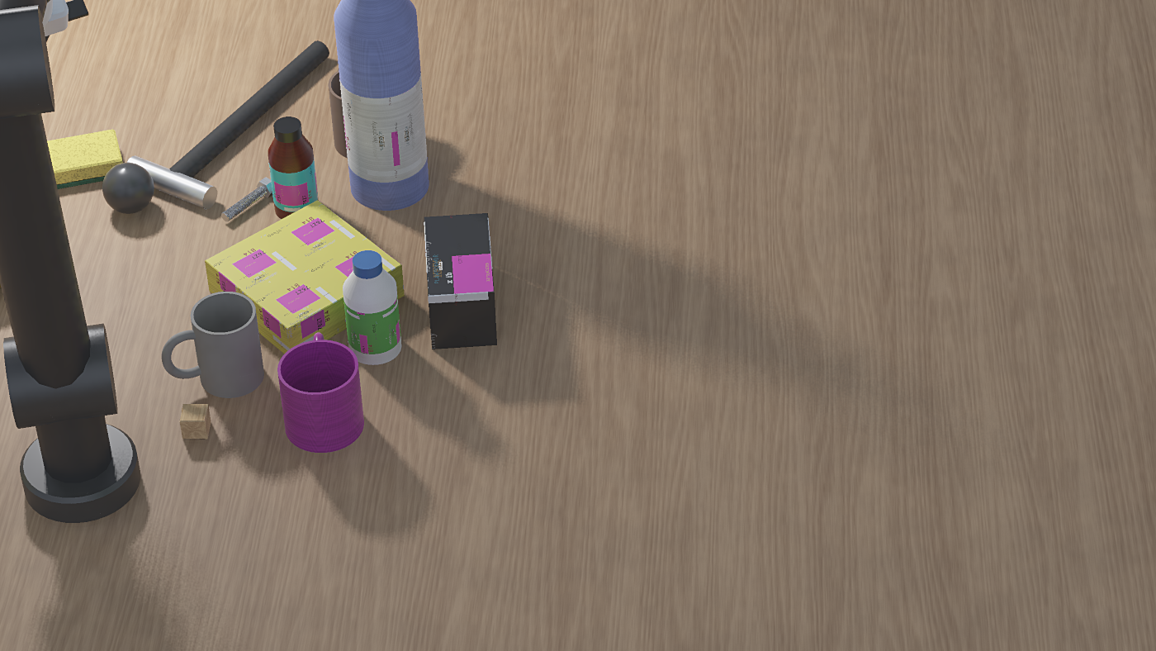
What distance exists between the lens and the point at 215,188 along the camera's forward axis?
293.8 cm

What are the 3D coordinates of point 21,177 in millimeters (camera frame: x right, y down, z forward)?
(-469, -125, 2232)

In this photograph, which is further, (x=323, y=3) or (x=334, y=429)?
(x=323, y=3)

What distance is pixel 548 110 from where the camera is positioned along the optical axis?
306.3 cm

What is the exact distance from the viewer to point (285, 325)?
272.7 cm

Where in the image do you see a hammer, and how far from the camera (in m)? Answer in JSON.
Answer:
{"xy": [229, 132], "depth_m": 3.008}

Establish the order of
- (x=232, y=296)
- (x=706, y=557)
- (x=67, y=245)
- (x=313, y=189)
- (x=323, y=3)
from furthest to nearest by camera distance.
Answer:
(x=323, y=3)
(x=313, y=189)
(x=232, y=296)
(x=706, y=557)
(x=67, y=245)

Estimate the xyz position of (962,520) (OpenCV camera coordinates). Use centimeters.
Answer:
(37.3, 18.9, 256.4)

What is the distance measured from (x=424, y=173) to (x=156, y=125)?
1.133 feet

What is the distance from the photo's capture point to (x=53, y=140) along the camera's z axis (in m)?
2.996

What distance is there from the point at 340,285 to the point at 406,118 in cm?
21.2

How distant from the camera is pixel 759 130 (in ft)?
9.930

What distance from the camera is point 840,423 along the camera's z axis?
8.750ft

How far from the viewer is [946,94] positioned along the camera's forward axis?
3.071m

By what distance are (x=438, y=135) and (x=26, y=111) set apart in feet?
3.028

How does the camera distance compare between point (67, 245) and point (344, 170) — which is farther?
point (344, 170)

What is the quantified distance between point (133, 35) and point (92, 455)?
2.598 feet

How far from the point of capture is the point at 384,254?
110.55 inches

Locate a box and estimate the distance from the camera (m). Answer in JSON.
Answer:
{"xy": [296, 274], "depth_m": 2.786}
